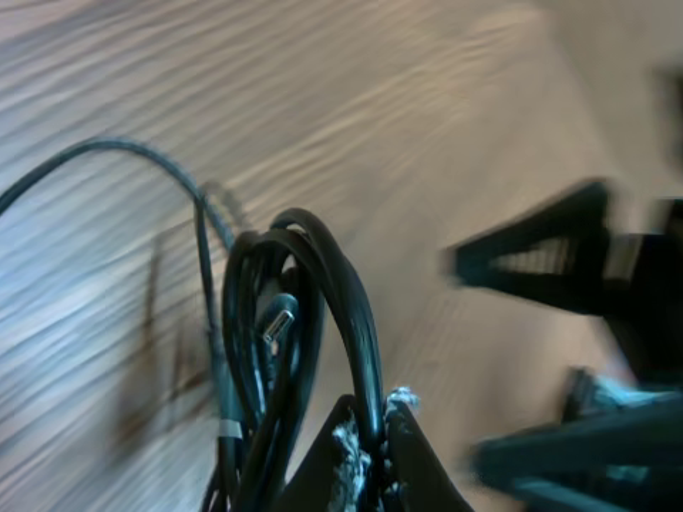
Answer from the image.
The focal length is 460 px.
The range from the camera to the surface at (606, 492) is 11.8 cm.
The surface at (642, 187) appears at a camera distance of 71.3 cm.
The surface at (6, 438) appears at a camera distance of 19.9 cm.
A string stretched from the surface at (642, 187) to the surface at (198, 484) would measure 77.1 cm.
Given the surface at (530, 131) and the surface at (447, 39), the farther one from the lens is the surface at (530, 131).
